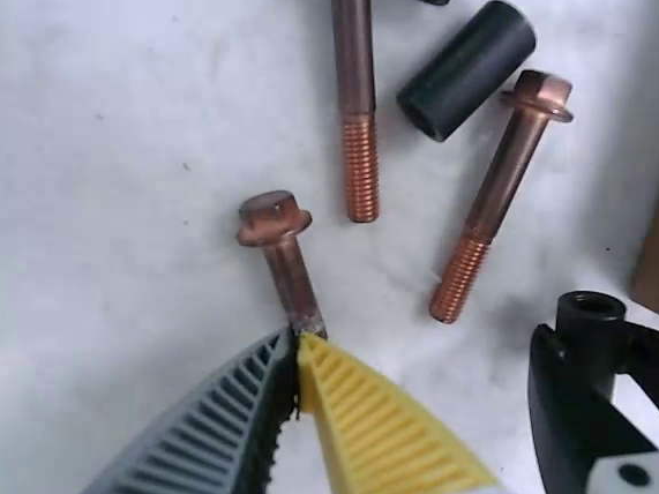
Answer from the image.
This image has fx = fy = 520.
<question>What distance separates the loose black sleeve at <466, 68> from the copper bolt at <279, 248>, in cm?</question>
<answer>7.0 cm.</answer>
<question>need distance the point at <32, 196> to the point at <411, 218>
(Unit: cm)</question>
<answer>10.8 cm.</answer>
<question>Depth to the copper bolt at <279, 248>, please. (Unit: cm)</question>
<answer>14.6 cm.</answer>
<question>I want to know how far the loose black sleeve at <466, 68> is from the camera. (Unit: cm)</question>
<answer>14.0 cm.</answer>
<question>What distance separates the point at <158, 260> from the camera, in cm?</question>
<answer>15.3 cm.</answer>
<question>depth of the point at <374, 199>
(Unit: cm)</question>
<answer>15.3 cm.</answer>
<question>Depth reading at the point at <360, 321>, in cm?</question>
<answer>16.5 cm.</answer>
